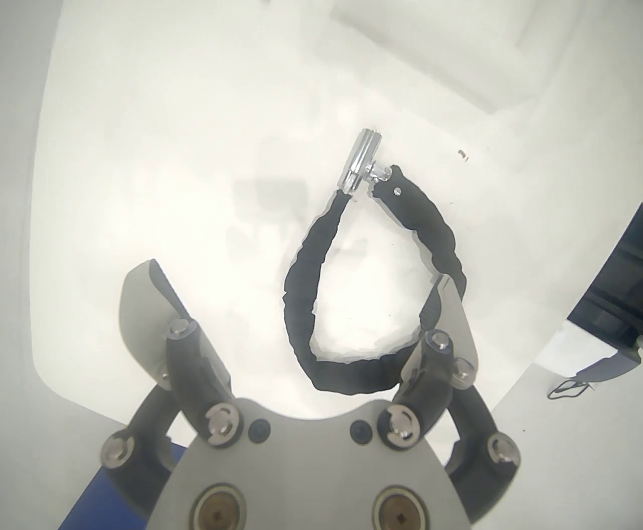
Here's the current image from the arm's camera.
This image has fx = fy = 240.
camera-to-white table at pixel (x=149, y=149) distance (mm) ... 214
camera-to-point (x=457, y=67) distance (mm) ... 186
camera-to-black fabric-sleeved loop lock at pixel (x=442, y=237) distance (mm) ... 220
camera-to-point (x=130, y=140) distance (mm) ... 211
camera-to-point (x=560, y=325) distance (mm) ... 254
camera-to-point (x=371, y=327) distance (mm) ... 268
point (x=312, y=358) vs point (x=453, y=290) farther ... point (x=312, y=358)
